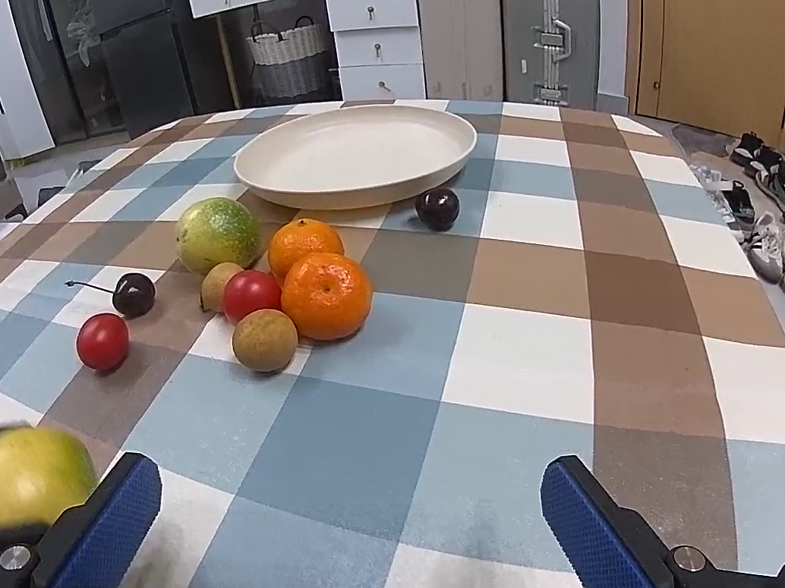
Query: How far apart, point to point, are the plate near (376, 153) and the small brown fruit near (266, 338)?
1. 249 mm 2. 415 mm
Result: 1.
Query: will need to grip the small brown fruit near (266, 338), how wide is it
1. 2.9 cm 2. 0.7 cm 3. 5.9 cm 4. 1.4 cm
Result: 1.
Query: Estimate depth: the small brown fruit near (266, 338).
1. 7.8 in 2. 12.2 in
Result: 1.
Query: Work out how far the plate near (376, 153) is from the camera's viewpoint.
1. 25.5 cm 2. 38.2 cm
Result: 2.
